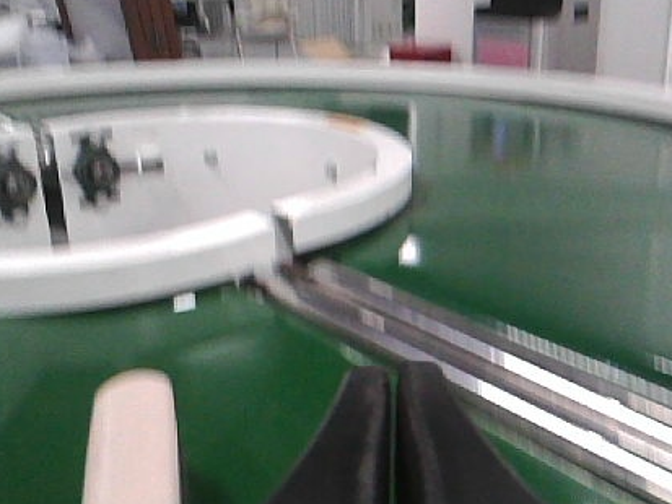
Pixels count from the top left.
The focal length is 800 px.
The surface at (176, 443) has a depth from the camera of 37cm.
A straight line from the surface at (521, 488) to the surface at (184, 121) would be 112cm long.
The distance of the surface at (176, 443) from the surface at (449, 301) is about 31cm.
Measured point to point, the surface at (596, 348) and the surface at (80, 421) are 33cm apart.
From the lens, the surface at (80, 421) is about 49cm away.
